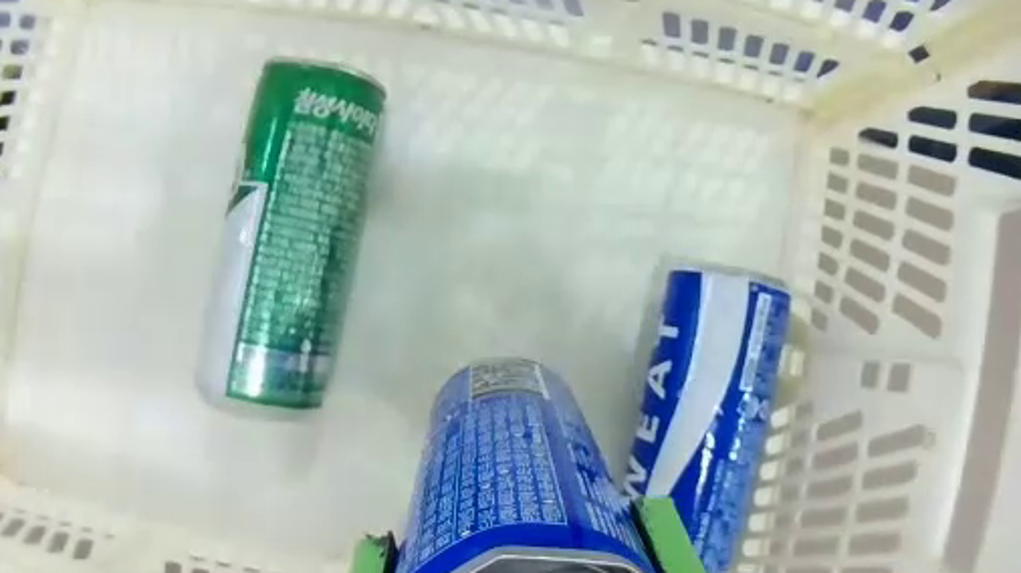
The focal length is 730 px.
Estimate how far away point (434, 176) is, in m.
0.308
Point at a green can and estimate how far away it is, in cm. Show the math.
Position in the image: (293, 259)
Opposite edges: (256, 401), (328, 66)
Span in the image = √((328 - 256)² + (401 - 66)²) = 343 px
True span ≈ 12.6 cm
Depth = focal length × true span / span in the image = 730 × 12.6 / 343 = 26.8 cm
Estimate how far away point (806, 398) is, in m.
0.288
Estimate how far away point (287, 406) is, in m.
0.261
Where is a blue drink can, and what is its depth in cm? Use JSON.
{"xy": [523, 555], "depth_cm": 10.0}
